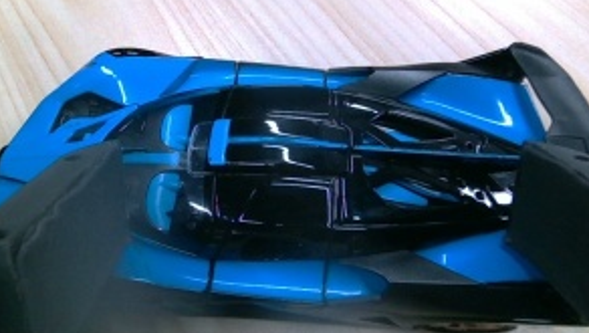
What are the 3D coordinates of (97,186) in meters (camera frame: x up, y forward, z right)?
(-0.004, 0.076, -0.034)

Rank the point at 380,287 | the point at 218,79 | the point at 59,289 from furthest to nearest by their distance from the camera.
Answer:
the point at 218,79
the point at 380,287
the point at 59,289

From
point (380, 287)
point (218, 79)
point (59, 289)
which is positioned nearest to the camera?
point (59, 289)

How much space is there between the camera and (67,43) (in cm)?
15.4

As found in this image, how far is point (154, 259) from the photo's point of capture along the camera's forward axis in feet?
0.291

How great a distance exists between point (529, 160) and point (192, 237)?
0.223ft

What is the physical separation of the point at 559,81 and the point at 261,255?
0.082 metres

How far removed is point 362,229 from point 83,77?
8.5 cm

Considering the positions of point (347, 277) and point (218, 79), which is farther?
point (218, 79)

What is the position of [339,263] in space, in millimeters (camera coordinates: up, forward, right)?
(-20, 94, 9)

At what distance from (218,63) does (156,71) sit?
0.056 ft

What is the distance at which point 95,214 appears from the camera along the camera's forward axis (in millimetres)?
75

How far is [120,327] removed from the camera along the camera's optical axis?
11.3 cm

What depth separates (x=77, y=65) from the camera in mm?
150

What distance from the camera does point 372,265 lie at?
93 millimetres

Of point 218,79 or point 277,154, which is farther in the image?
point 218,79

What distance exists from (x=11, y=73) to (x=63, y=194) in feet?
0.358

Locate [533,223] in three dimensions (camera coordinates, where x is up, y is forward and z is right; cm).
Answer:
(-1.0, 8.0, 4.2)

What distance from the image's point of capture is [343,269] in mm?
94

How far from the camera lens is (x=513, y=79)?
10.9 cm

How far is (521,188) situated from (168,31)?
0.128m

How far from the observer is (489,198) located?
0.097 metres
